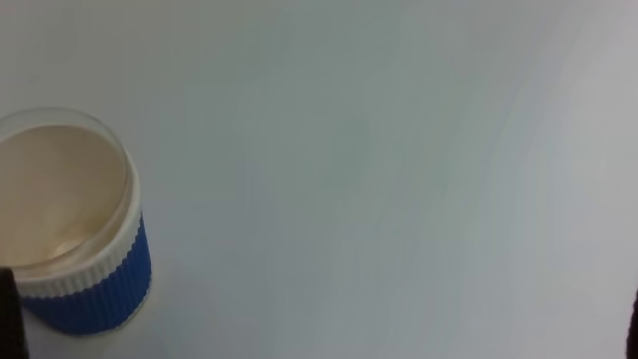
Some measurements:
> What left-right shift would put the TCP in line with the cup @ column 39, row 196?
11.5cm left.
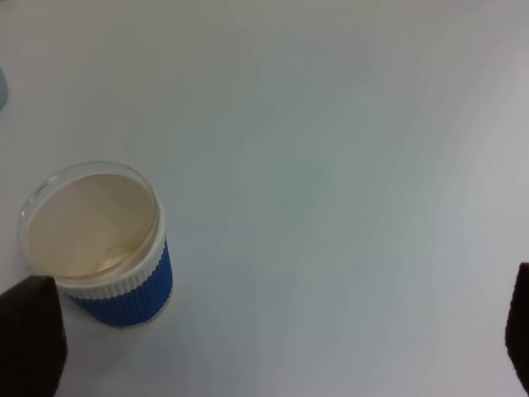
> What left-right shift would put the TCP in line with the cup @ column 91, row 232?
10.6cm left.
